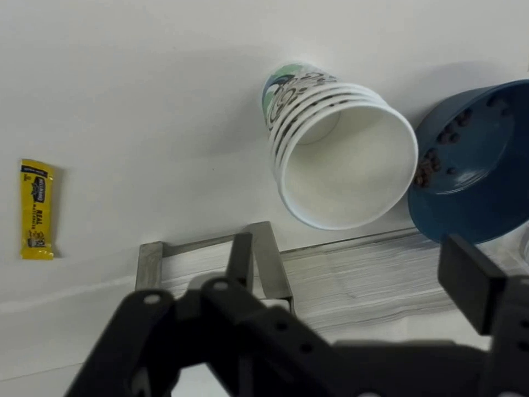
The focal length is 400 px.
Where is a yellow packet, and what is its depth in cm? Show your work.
Location: (37, 209)
Edge pixels: (21, 209), (50, 209)
Size in the image = 50 - 21 = 29 px
Actual size ~ 2.5 cm
Depth = focal length * actual size / size in the image = 400 * 2.5 / 29 = 34.5 cm
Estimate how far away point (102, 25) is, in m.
0.308
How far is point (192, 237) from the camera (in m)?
0.438
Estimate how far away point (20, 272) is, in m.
0.418
